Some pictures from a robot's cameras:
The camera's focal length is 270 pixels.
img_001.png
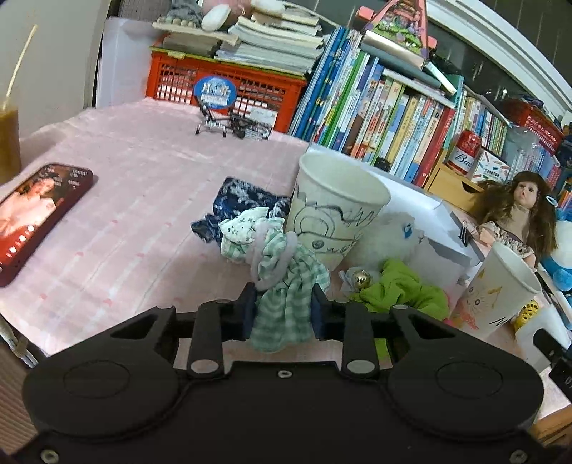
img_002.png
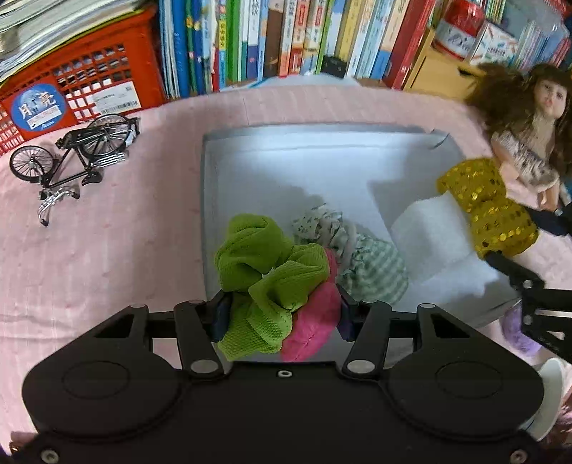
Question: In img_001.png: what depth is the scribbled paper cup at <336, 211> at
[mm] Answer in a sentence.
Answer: The picture puts the scribbled paper cup at <336, 211> at a depth of 178 millimetres.

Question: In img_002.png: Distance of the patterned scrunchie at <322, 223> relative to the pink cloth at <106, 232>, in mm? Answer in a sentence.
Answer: From the pink cloth at <106, 232> to the patterned scrunchie at <322, 223> it is 193 millimetres.

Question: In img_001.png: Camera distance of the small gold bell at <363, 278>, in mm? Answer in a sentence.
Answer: From the lens, the small gold bell at <363, 278> is about 192 millimetres away.

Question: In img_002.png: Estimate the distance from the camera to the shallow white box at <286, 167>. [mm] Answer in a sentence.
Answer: The depth of the shallow white box at <286, 167> is 257 millimetres.

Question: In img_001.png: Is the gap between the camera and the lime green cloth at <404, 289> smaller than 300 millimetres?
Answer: Yes.

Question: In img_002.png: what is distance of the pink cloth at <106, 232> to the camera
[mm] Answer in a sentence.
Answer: Looking through the camera, the pink cloth at <106, 232> is about 209 millimetres away.

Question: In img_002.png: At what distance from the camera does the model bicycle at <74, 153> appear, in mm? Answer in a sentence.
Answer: From the lens, the model bicycle at <74, 153> is about 236 millimetres away.

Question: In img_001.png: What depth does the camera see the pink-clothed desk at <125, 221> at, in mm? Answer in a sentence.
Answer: The pink-clothed desk at <125, 221> lies at roughly 203 millimetres from the camera.

